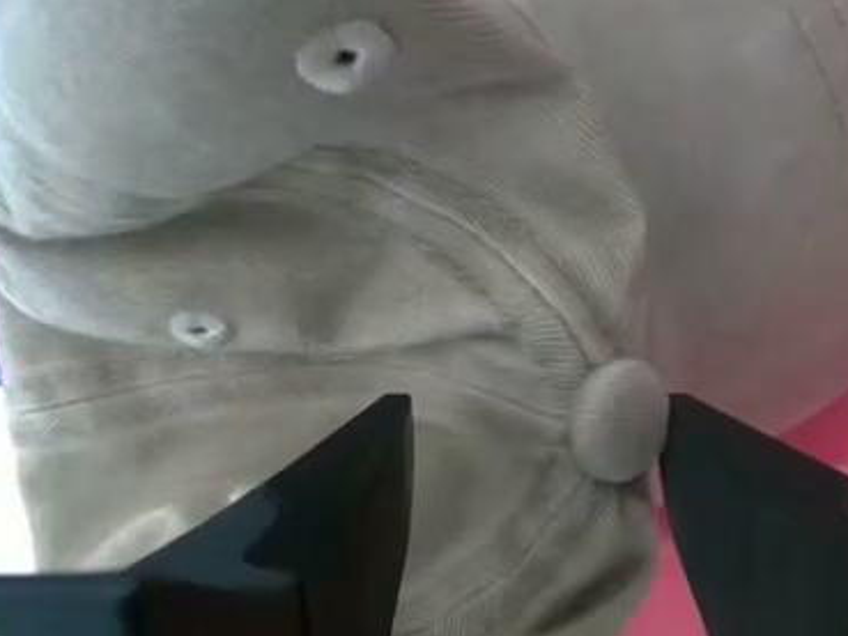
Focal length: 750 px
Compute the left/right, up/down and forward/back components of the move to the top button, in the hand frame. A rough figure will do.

1 centimeter right, 1 centimeter up and 1 centimeter back

